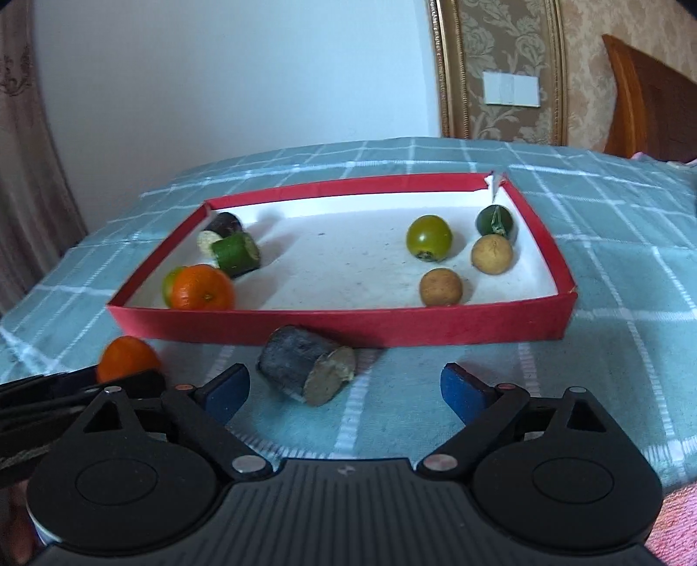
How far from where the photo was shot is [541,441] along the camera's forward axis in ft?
0.186

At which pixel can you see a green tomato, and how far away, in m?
(429, 237), 0.222 m

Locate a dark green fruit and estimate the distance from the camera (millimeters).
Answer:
(497, 221), 220 millimeters

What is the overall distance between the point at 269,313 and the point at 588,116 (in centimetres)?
114.0

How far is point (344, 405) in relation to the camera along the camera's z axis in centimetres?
15.6

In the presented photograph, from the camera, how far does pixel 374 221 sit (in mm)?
299

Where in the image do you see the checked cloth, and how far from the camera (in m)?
[610, 370], 0.136 m

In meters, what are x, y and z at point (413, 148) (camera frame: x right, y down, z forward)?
(0.114, -0.239, 0.509)

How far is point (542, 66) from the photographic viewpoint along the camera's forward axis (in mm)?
608

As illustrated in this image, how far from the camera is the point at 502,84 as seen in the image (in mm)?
650

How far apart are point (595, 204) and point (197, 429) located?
0.421 metres

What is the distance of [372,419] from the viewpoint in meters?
0.147

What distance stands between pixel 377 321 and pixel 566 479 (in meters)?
0.123

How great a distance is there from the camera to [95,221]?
90.5 cm

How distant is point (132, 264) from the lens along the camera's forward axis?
0.324m

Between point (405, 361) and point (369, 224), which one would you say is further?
point (369, 224)

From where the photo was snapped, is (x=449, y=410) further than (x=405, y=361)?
No

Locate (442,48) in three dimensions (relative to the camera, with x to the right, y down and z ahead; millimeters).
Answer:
(232, -577, 597)

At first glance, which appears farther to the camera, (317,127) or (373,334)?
(317,127)

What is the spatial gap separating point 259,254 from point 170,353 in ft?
0.370
